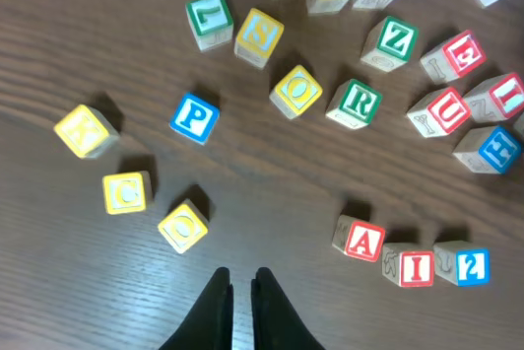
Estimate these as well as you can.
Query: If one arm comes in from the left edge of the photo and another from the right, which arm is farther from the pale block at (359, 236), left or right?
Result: Left
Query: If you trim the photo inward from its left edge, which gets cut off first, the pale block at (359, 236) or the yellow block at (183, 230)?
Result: The yellow block
